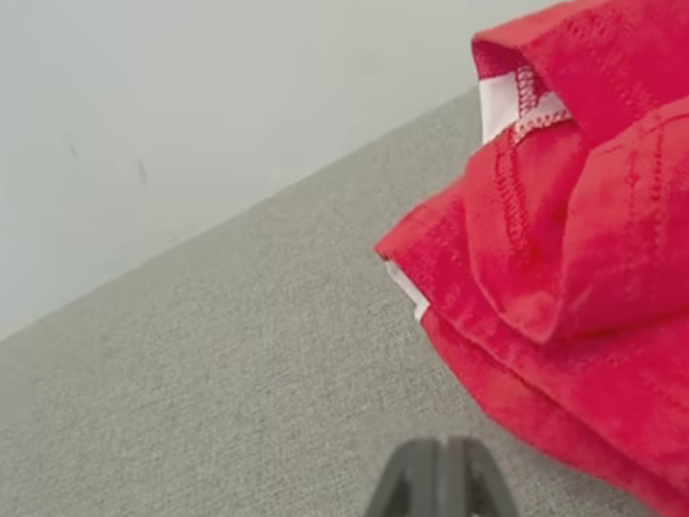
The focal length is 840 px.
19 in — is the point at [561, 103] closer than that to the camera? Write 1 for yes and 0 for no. 1
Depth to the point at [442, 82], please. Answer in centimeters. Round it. 62
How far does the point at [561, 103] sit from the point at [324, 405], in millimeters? 121
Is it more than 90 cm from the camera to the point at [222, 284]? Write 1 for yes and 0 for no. 0
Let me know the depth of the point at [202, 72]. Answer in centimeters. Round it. 61
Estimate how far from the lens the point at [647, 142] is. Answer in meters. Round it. 0.16
